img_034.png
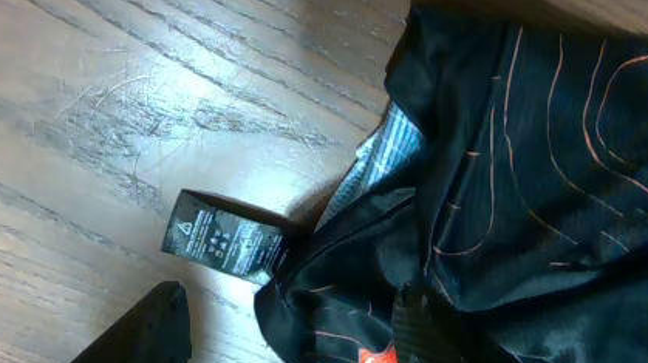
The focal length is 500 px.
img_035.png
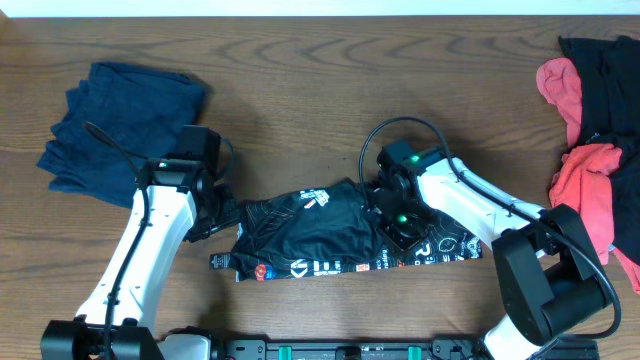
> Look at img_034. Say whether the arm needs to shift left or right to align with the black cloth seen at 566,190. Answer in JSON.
{"answer": "right"}
